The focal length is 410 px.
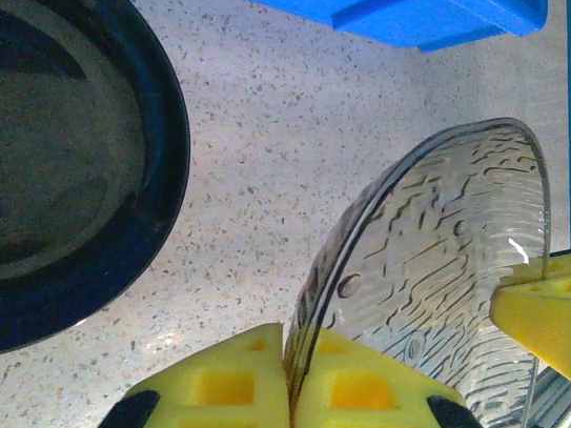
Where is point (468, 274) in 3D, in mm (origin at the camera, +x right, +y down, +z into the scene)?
(68, 23, 152)

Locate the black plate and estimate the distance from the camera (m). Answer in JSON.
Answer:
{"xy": [44, 179], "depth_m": 0.158}

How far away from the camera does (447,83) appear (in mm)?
363

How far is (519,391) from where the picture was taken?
6.89 inches

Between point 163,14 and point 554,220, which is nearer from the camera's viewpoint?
point 163,14

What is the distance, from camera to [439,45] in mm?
292

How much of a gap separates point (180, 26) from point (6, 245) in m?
0.124

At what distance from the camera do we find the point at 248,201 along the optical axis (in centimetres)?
22.7

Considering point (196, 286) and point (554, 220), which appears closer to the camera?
point (196, 286)

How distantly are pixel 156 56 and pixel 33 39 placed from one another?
0.045 metres

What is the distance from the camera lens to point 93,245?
0.166 m

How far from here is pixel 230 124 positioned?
0.713 ft

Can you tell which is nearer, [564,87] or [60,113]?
[60,113]

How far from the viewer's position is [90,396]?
17.7 cm

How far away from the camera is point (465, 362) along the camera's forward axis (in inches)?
6.36

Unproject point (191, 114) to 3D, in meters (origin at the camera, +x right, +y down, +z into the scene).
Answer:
(-0.047, -0.050, 0.203)

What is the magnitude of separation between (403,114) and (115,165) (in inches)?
8.98

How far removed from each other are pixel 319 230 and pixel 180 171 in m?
0.110
